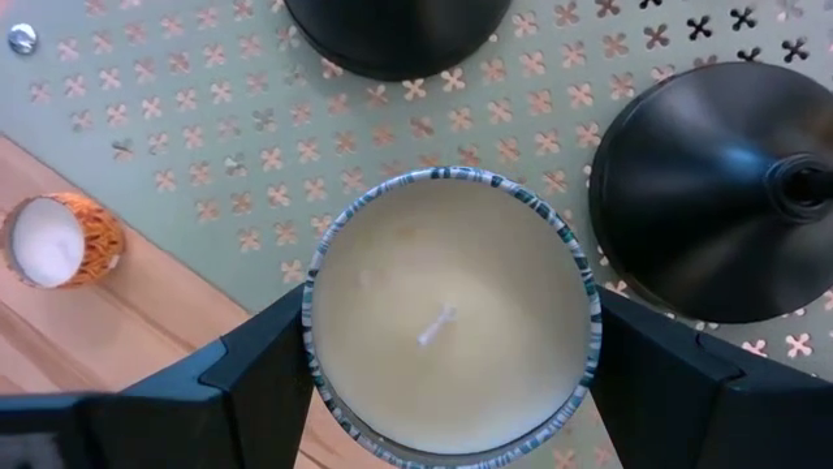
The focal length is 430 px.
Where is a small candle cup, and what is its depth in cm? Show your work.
Position in the image: (383, 369)
Edge pixels: (302, 320), (600, 315)
Size in pixels = √((600 - 302)² + (320 - 315)²) = 298 px
True size ≈ 5.9 cm
Depth = focal length · true size / size in pixels = 430 · 5.9 / 298 = 8.5 cm
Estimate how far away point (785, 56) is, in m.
0.111
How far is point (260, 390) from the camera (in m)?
0.069
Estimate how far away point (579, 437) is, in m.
0.121
